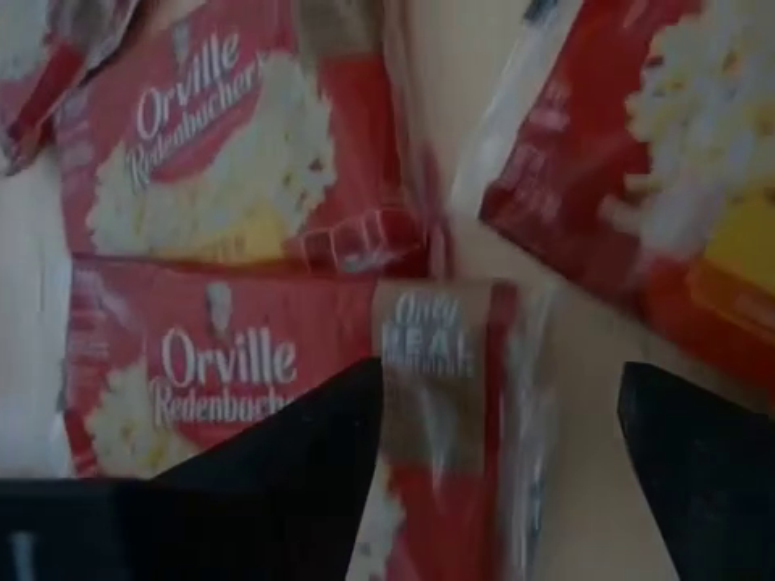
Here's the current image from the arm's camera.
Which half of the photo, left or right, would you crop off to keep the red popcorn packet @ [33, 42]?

right

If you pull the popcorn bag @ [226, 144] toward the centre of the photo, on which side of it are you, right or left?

right

